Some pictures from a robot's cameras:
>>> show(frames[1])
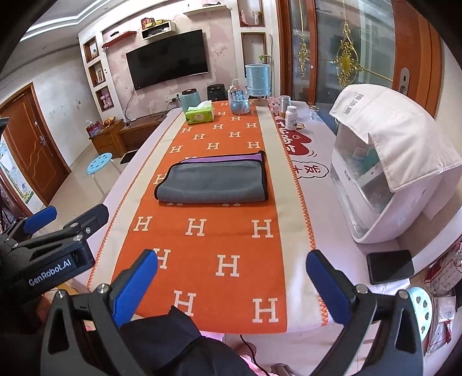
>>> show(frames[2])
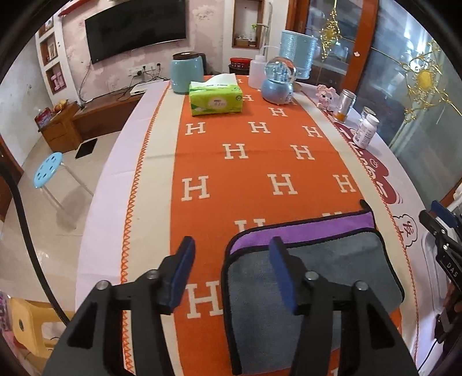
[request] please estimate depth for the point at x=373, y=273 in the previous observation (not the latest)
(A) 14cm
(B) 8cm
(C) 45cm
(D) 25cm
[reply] D
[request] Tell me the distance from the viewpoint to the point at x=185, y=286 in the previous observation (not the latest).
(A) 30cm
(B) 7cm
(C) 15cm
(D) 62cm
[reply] A
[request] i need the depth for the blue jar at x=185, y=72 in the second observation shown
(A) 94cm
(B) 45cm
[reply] B
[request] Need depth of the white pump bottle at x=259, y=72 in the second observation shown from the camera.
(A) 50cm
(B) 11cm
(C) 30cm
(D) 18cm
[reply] A
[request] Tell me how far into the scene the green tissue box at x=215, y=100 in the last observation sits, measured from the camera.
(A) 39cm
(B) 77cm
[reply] A
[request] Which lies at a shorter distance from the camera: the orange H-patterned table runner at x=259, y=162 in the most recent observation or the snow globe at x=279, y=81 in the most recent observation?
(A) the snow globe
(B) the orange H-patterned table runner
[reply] B
